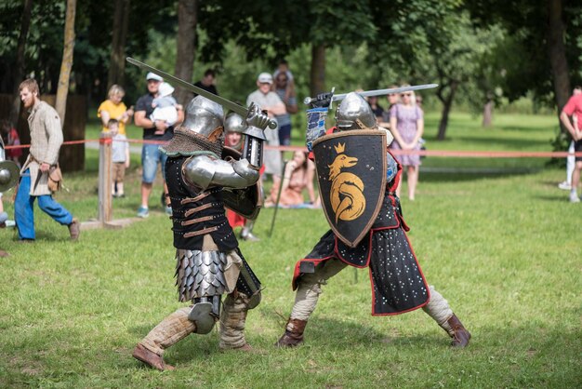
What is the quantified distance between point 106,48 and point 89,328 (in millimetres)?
13804

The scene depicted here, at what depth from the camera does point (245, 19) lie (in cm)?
1747

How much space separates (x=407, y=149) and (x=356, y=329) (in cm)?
715

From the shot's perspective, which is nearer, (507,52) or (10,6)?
(10,6)

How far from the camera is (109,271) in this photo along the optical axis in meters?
8.51

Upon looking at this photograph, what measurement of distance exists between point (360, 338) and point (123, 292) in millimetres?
2149

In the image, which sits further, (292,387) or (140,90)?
(140,90)

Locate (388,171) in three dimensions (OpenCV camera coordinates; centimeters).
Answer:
(61, -14, 611)

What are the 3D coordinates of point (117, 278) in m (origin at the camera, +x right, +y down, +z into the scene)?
(-1.48, 0.72, 8.23)

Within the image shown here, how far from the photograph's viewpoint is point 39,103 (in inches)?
358

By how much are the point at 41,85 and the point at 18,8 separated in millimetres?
1509

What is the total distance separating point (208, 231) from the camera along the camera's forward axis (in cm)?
568

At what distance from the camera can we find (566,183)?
15.8m

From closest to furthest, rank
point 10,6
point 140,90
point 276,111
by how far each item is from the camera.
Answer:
1. point 276,111
2. point 10,6
3. point 140,90

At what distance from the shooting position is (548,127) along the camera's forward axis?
4862 centimetres

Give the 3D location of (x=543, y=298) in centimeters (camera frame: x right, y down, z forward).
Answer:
(208, 85, 795)

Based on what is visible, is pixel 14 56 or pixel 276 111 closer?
pixel 276 111

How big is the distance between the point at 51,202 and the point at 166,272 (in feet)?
5.09

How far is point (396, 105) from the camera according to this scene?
13.8 metres

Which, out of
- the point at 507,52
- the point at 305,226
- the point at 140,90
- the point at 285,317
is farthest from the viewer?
the point at 140,90

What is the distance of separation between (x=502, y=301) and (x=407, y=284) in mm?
1994

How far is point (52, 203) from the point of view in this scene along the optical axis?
9.38 meters

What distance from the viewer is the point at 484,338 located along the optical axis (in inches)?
263
